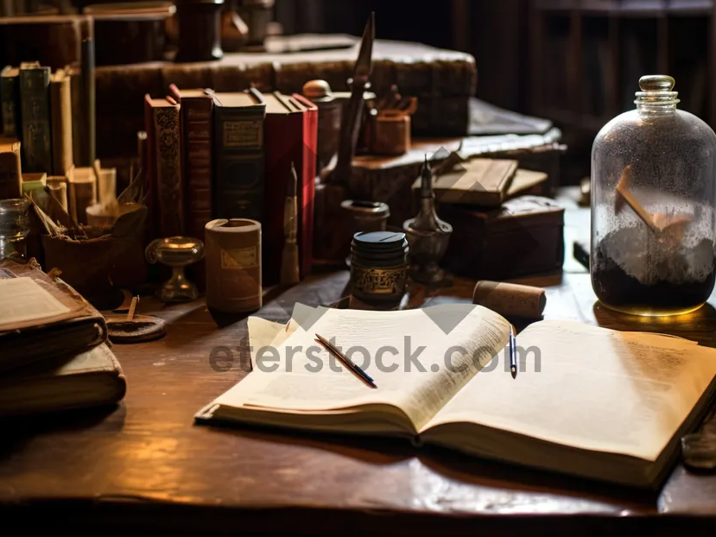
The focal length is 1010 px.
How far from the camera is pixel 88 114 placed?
199 cm

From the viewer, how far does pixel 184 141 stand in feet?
5.64

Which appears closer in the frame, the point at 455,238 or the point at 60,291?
the point at 60,291

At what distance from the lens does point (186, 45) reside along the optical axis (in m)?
2.23

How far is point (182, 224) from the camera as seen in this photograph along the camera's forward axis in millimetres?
1744

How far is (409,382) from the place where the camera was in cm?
120

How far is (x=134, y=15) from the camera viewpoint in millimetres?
2296

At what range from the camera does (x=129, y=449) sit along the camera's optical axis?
3.72 feet

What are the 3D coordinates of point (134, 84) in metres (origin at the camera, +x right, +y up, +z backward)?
(-0.47, 0.39, -2.12)

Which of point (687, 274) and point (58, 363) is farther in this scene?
point (687, 274)

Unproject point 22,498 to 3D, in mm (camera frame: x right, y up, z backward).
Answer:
(-338, -232, -1028)

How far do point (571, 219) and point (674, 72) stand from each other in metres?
1.57

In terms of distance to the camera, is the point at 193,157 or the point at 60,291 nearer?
the point at 60,291

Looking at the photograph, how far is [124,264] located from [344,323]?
464 mm

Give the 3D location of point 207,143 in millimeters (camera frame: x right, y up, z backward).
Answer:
(-255, 212, -1719)

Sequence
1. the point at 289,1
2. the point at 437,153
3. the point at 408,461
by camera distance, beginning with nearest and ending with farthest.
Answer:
the point at 408,461, the point at 437,153, the point at 289,1

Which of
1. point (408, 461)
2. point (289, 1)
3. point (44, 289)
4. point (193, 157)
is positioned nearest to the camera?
point (408, 461)

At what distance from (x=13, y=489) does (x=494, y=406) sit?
0.52 meters

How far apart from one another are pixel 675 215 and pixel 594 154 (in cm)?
15

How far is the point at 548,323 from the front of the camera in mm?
1463

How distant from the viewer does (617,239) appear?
60.7 inches

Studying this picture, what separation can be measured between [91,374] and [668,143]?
2.94 feet

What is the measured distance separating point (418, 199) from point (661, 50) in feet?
6.44
